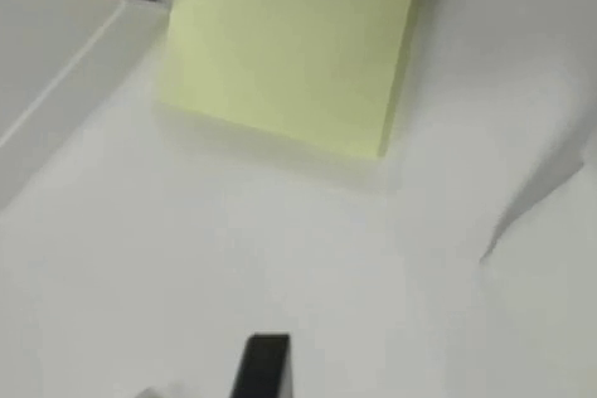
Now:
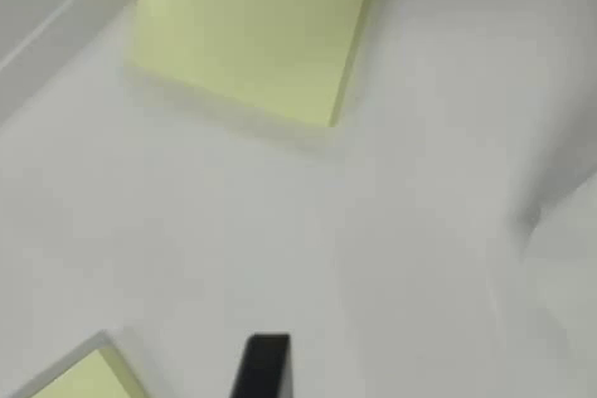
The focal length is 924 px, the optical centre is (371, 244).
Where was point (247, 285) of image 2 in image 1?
[298, 334]
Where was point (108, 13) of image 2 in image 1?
[138, 50]
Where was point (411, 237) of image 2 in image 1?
[474, 274]
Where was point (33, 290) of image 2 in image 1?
[75, 347]
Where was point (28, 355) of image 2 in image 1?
out of view
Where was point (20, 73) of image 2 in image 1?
[48, 121]
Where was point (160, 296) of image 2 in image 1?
[207, 349]
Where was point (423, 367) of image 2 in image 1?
out of view
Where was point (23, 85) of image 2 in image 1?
[52, 132]
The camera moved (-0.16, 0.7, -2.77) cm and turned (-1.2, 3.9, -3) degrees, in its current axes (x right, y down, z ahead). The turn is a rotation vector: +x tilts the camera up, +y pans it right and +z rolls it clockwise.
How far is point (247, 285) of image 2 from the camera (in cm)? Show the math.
Match in image 1: (298, 334)
Lens distortion: small
Corrected for the turn = (298, 334) rotated by (1.2, -3.9, 3) degrees = (230, 310)
Parallax in y = 310 − 285 = 25 px
Pixels from centre = 310 − 244 = 66 px
Depth = (focal length × move down − pixels from centre × move ahead) ÷ parallax = (924 × 0.7 − 66 × (-2.77)) ÷ 25 = (646.8 − (-182.82)) ÷ 25 = 829.62 ÷ 25 = 33.2 cm
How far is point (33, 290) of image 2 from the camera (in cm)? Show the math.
Match in image 1: (75, 347)
Lens distortion: small
Corrected for the turn = (75, 347) rotated by (1.2, -3.9, 3) degrees = (0, 312)
Parallax in x = 0 − 33 = -33 px
Pixels from centre = 0 − 371 = -371 px
Depth = (focal length × move right − pixels from centre × move ahead) ÷ parallax = (924 × (-0.16) − (-371) × (-2.77)) ÷ (-33) = (-147.84 − 1027.67) ÷ (-33) = -1175.51 ÷ (-33) = 35.6 cm
